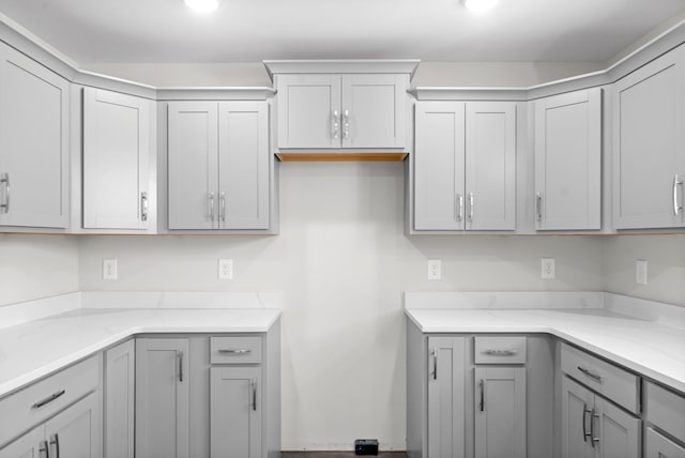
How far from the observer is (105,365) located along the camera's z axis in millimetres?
1845

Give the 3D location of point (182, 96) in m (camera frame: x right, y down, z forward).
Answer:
(-0.93, -0.77, 2.34)

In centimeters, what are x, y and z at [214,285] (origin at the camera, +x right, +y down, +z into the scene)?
(-83, 37, 263)

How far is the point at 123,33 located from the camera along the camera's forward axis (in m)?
2.24

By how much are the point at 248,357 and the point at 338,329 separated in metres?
0.73

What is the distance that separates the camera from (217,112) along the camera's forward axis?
2.33m

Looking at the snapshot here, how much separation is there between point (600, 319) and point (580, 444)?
72cm

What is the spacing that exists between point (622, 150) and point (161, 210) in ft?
8.15

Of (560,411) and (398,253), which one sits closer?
(560,411)

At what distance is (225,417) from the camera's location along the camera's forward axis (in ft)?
6.74

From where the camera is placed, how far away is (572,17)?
208 centimetres

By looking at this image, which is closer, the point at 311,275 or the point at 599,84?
the point at 599,84

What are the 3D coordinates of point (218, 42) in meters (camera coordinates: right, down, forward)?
(-0.72, -1.08, 2.34)

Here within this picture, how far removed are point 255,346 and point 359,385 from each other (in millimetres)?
887

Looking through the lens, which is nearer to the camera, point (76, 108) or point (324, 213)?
point (76, 108)

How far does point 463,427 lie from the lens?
2.07 meters

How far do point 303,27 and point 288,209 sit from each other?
3.52ft

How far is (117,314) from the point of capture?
2408 millimetres

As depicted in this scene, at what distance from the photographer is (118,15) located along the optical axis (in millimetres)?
2051

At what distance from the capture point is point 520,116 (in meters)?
2.32

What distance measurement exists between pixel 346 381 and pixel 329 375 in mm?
119
